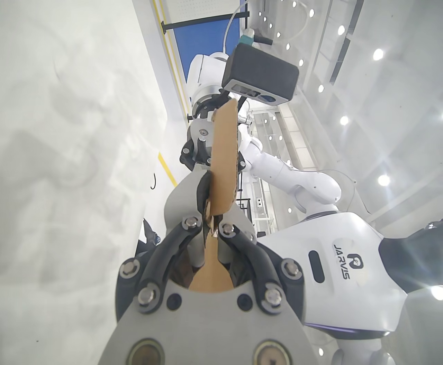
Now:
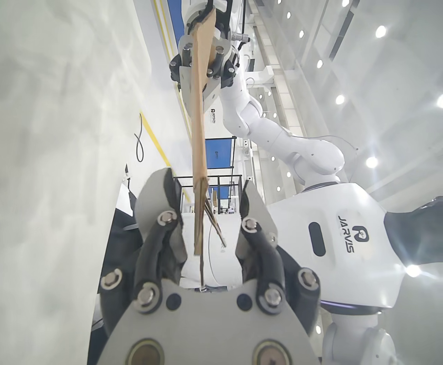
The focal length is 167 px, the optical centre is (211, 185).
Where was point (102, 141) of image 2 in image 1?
[130, 186]
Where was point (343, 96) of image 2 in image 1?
[347, 117]
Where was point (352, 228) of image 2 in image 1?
[347, 256]
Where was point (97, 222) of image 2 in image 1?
[125, 254]
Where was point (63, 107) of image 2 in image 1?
[105, 167]
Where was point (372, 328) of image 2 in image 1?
[377, 352]
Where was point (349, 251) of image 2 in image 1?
[345, 277]
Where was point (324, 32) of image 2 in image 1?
[323, 59]
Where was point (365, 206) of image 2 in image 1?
[360, 234]
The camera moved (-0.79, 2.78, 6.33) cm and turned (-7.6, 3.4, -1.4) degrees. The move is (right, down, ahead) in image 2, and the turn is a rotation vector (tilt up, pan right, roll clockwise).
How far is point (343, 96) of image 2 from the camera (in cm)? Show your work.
Same point in image 1: (347, 117)
Lens distortion: too large to triangulate
Depth by eye ≈ 389.7 cm
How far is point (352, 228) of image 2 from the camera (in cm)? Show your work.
Same point in image 1: (347, 256)
Lens distortion: too large to triangulate
Depth by eye ≈ 31.4 cm
